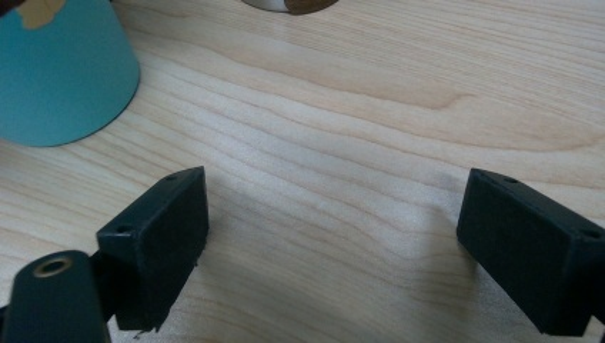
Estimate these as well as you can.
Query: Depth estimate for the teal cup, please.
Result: The distance from the camera to the teal cup is 101 millimeters.
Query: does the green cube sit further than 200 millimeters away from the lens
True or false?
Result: This photo doesn't show any green cube.
